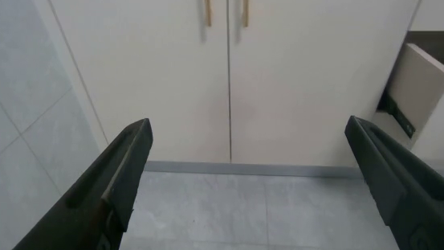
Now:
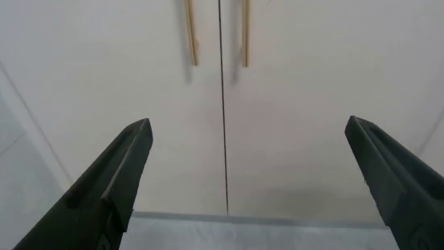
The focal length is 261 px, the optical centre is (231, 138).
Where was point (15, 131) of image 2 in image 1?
[68, 83]
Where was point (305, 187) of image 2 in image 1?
[293, 134]
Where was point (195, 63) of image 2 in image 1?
[208, 25]
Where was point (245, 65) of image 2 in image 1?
[245, 25]
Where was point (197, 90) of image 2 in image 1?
[210, 48]
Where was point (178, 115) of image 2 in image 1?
[194, 69]
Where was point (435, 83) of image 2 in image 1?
[384, 41]
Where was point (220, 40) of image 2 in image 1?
[227, 8]
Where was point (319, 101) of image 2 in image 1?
[300, 56]
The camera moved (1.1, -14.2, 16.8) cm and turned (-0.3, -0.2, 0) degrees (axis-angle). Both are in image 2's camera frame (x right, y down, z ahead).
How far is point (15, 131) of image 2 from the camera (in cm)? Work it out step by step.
Same point in image 1: (68, 83)
Lens distortion: too large to triangulate
Depth ~ 54.9 cm
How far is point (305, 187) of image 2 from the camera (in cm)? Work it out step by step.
Same point in image 1: (293, 134)
Lens distortion: small
With the camera's turn undone = (293, 134) rotated by (0.3, 0.2, 0) degrees = (294, 133)
Shift in y = 133 - 187 = -54 px
Pixels from centre = 133 - 138 = -5 px
Depth = (focal length * move down - pixels from centre * move ahead) / shift = (261 * (-14.2) - (-5) * 16.8) / (-54) = (-3706.2 - (-84)) / (-54) = -3622.2 / (-54) = 67.1 cm
